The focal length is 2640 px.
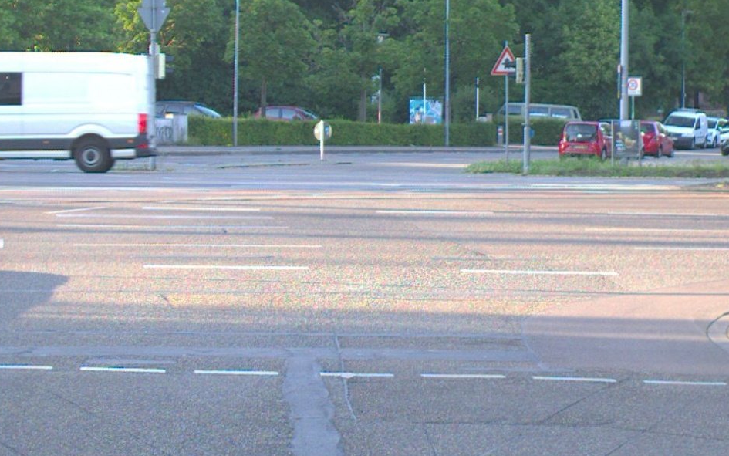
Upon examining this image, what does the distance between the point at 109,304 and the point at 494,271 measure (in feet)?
18.2

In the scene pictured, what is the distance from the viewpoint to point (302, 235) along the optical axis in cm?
2971

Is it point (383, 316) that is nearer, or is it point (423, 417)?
point (423, 417)

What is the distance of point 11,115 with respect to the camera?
56008 millimetres

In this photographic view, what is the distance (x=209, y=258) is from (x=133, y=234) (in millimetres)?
3552

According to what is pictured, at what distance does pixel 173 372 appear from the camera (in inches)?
633

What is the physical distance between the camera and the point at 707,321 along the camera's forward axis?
2064cm

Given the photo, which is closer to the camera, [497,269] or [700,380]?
[700,380]

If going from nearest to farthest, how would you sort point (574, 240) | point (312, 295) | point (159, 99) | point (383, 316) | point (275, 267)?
1. point (383, 316)
2. point (312, 295)
3. point (275, 267)
4. point (574, 240)
5. point (159, 99)

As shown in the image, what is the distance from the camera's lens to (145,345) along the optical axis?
57.1 ft

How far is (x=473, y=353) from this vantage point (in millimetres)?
17649

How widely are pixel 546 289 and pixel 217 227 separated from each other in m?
8.02

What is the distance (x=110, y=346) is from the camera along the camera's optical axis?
1736 centimetres

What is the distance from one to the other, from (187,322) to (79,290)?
3230mm

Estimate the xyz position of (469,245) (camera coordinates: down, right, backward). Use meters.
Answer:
(0.19, 1.13, -28.67)

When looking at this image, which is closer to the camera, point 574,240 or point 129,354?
point 129,354

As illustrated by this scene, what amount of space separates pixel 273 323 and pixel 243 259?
6958 millimetres

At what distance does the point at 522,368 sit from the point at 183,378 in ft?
7.89

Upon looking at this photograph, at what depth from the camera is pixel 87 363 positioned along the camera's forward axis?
16.4 metres

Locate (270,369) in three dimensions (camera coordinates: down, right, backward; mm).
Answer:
(867, -581, -16304)

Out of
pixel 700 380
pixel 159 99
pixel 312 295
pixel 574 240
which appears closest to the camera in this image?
pixel 700 380

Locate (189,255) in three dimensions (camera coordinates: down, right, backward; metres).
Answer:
(0.28, -1.75, -26.37)

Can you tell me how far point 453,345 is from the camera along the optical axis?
18134mm
